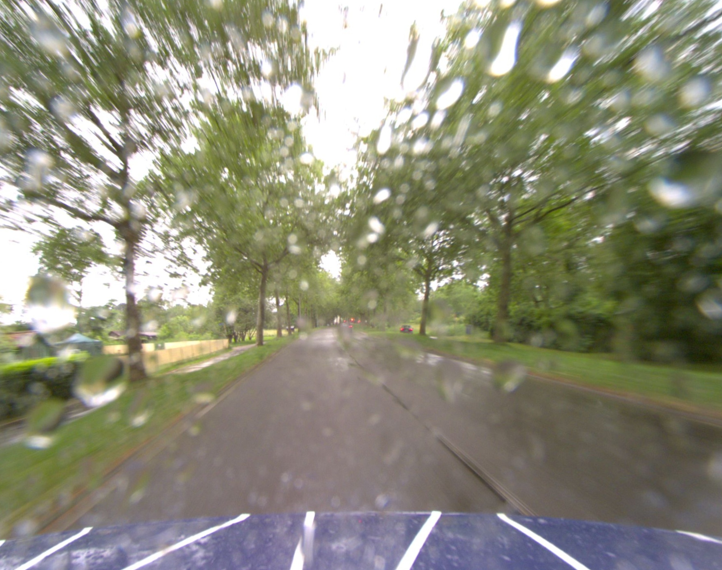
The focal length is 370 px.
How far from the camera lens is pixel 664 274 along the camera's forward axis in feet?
66.9

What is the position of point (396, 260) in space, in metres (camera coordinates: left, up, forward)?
(-2.77, 2.04, 33.79)

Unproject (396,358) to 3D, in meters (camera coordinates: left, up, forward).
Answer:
(-1.31, -3.06, 15.51)

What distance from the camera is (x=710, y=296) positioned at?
17890 millimetres

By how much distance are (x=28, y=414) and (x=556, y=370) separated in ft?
55.7

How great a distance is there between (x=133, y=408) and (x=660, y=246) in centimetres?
2415

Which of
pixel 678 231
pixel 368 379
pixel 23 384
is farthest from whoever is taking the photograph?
pixel 678 231

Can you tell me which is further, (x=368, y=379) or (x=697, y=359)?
(x=697, y=359)

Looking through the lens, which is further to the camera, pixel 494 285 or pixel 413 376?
pixel 494 285

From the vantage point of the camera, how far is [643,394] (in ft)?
23.5

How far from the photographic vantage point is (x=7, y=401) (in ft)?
34.9

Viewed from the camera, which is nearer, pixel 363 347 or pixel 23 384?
pixel 23 384

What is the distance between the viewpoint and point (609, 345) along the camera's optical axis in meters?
26.9

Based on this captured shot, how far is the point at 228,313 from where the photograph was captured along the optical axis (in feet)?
172

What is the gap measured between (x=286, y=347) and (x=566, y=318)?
20.4 m

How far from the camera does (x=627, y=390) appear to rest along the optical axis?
7.53 m

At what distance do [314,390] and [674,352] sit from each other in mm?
20542

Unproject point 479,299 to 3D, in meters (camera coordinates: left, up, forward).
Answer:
(-13.82, -1.93, 47.70)

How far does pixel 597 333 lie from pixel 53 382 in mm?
31468

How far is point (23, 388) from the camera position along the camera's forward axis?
1123 cm

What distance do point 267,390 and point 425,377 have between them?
4.39 m

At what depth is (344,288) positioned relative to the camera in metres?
68.2

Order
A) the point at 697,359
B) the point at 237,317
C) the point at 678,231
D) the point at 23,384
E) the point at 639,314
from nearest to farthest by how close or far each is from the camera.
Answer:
the point at 23,384 → the point at 678,231 → the point at 697,359 → the point at 639,314 → the point at 237,317
